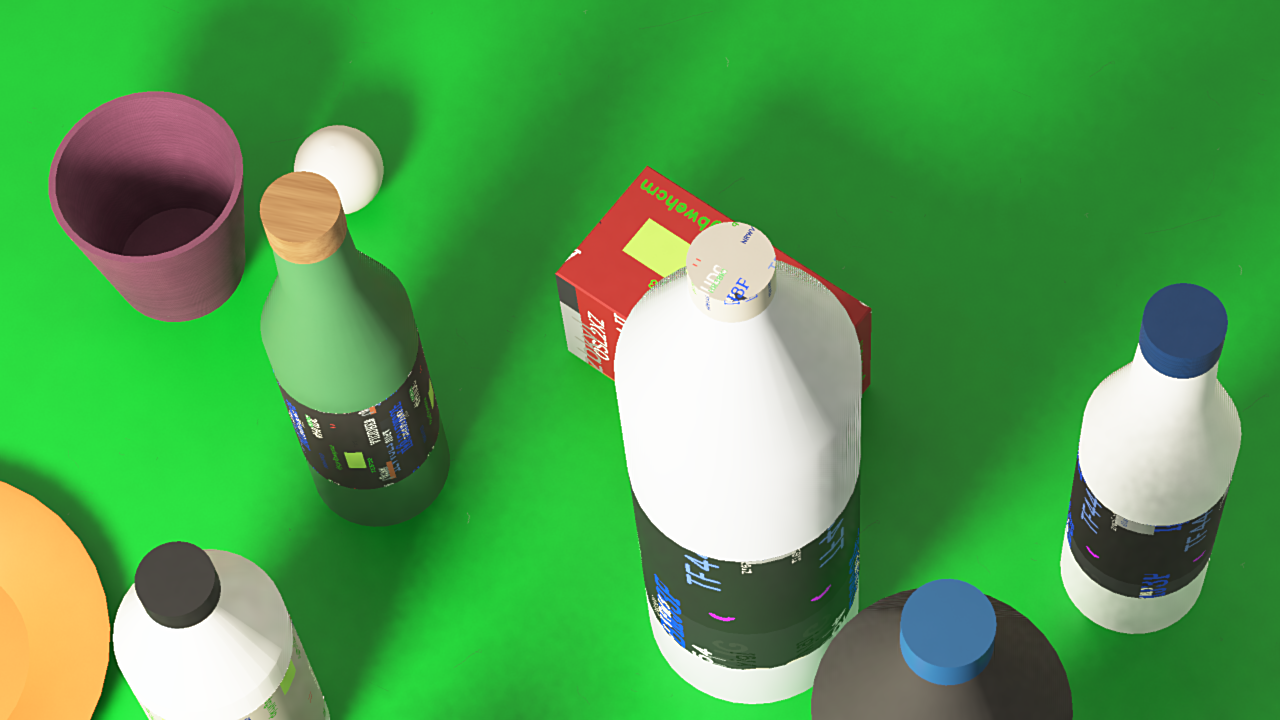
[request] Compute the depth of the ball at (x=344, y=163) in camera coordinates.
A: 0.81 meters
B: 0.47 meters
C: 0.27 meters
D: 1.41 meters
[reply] D
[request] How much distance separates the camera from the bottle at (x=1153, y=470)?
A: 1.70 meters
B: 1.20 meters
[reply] B
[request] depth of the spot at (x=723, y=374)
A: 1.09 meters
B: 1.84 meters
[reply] A
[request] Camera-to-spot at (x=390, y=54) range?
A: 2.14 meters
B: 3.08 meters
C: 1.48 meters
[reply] C
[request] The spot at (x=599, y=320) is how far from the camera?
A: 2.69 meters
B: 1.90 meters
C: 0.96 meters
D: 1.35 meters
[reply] D
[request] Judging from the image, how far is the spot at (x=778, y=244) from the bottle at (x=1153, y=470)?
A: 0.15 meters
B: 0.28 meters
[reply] B
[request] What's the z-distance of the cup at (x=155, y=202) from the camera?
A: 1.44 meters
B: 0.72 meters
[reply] A
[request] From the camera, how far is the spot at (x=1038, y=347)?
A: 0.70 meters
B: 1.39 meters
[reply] B
